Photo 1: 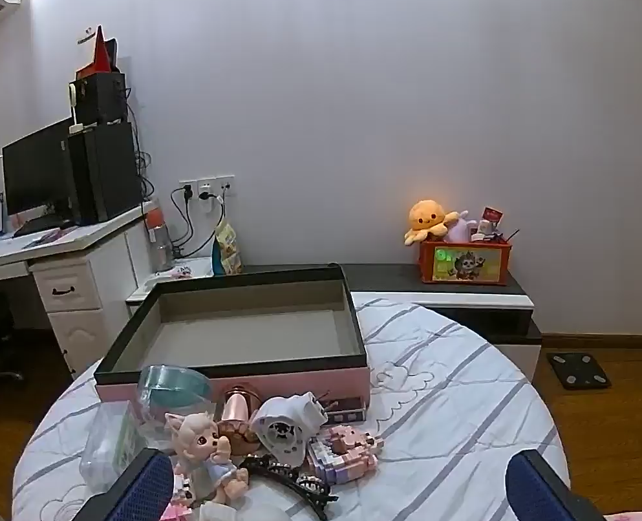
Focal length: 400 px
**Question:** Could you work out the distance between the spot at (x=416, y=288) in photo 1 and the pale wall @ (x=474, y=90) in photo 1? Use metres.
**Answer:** The spot at (x=416, y=288) in photo 1 and the pale wall @ (x=474, y=90) in photo 1 are 0.81 m apart.

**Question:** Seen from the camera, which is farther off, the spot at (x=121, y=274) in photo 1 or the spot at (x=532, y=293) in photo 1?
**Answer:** Of the two, the spot at (x=121, y=274) in photo 1 and the spot at (x=532, y=293) in photo 1, the farther is the spot at (x=532, y=293) in photo 1.

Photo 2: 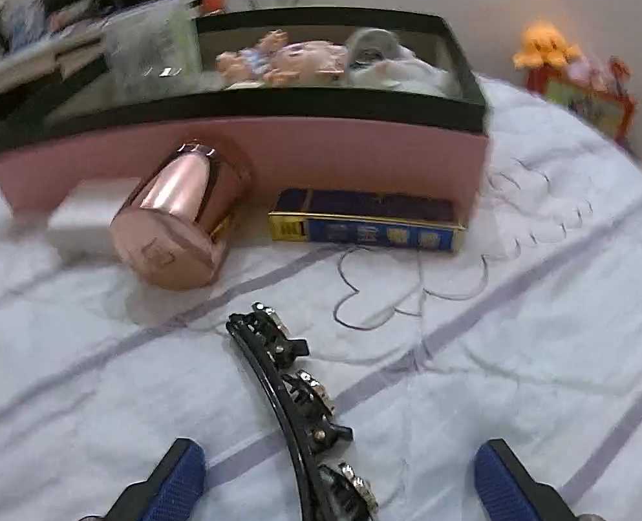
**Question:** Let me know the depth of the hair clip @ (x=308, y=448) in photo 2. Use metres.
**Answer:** The hair clip @ (x=308, y=448) in photo 2 is at a depth of 0.10 m.

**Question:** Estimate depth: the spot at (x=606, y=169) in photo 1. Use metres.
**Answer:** Seen from the camera, the spot at (x=606, y=169) in photo 1 lies at a depth of 1.36 m.

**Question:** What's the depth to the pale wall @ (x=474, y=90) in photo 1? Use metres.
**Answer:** Seen from the camera, the pale wall @ (x=474, y=90) in photo 1 lies at a depth of 1.36 m.

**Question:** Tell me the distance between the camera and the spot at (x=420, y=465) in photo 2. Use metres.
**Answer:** The spot at (x=420, y=465) in photo 2 has a depth from the camera of 0.10 m.

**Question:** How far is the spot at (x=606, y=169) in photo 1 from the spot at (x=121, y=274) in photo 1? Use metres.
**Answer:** Measured point to point, the spot at (x=606, y=169) in photo 1 and the spot at (x=121, y=274) in photo 1 are 1.99 m apart.

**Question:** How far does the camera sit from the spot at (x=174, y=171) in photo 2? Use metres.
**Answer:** From the lens, the spot at (x=174, y=171) in photo 2 is about 0.15 m away.

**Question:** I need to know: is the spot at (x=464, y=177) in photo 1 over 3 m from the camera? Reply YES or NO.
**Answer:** NO

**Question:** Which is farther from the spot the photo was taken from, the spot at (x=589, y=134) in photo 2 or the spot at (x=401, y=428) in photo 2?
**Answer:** Comparing how far the spot at (x=589, y=134) in photo 2 and the spot at (x=401, y=428) in photo 2 are from the camera, the farther is the spot at (x=589, y=134) in photo 2.

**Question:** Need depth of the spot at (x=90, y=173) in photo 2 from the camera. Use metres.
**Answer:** The camera sees the spot at (x=90, y=173) in photo 2 at a depth of 0.18 m.

